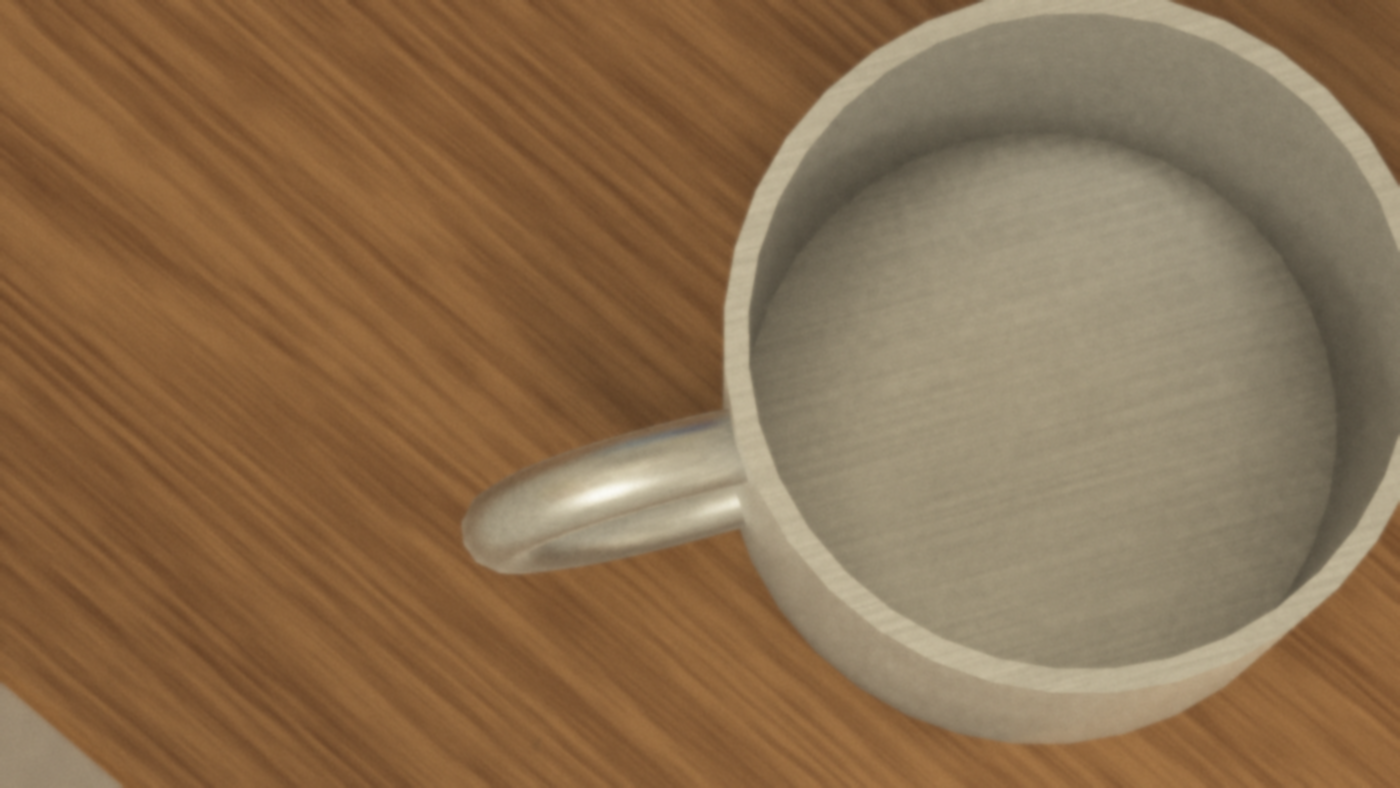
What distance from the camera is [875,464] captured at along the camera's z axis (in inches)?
27.58

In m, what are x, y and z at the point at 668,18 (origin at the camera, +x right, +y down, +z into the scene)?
(-0.004, -0.053, 0.714)

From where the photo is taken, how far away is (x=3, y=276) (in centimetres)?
70.9

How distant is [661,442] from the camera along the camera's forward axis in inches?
24.92

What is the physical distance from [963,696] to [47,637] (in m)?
0.136

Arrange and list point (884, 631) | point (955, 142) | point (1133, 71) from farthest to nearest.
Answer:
point (955, 142), point (1133, 71), point (884, 631)

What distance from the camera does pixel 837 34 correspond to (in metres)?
0.714

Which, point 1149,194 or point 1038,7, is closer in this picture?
point 1038,7

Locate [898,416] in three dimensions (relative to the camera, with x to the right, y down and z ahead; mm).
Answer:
(28, 3, 701)

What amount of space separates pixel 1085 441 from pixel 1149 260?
27 mm

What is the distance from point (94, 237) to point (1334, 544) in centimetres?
18.2

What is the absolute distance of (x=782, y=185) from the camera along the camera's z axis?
0.628 m

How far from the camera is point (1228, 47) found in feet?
2.070

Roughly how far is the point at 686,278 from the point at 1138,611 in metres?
0.079

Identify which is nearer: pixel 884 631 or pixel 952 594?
pixel 884 631

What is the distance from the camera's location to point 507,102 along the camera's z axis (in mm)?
712

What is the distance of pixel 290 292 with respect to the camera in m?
0.708
